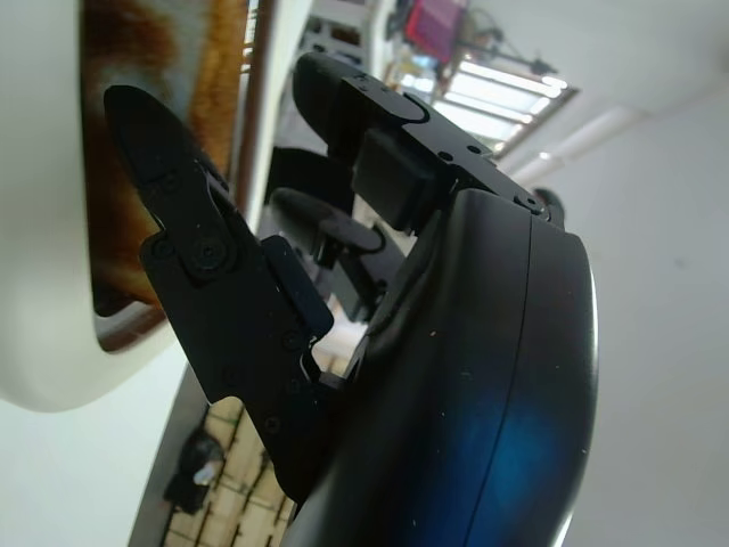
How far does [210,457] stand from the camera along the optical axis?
8.990 feet

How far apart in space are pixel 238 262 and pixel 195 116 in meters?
0.060

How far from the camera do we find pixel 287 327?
0.239 ft

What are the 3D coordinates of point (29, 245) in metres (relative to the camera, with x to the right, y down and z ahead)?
(-0.070, -0.005, 0.073)

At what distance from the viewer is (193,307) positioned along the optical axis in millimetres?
74

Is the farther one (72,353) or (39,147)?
(72,353)

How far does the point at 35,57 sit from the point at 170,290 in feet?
0.164

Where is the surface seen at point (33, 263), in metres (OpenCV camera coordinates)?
(-0.071, -0.001, 0.075)

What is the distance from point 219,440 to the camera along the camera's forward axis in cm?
283.8

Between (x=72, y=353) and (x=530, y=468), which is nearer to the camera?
(x=530, y=468)

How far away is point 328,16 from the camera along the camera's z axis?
1052 mm

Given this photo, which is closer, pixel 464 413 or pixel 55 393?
pixel 464 413

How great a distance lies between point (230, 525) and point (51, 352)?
348.1 centimetres

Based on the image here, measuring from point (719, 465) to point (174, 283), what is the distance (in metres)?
2.875

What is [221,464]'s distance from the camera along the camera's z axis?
9.160 ft

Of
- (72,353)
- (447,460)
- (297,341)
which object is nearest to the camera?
(447,460)

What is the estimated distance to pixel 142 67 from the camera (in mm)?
93

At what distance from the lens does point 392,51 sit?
4.666 ft

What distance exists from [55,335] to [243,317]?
56 mm

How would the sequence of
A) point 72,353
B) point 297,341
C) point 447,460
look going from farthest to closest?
point 72,353
point 297,341
point 447,460

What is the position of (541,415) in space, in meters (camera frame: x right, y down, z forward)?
(0.030, 0.024, 0.055)

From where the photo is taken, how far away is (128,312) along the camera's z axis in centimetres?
12.0
